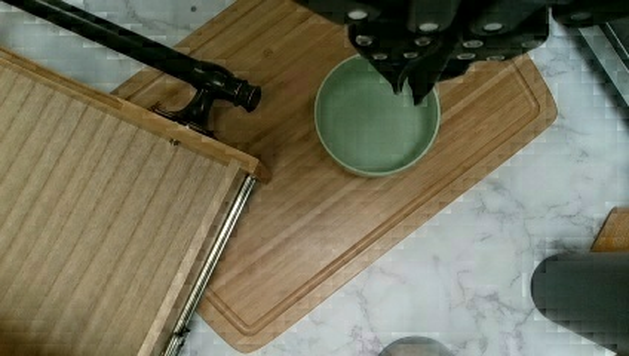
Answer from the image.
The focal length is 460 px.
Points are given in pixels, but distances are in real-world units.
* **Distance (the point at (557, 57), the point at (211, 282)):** 41.9 centimeters
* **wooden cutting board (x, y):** (349, 223)
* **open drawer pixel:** (95, 193)
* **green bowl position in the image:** (377, 116)
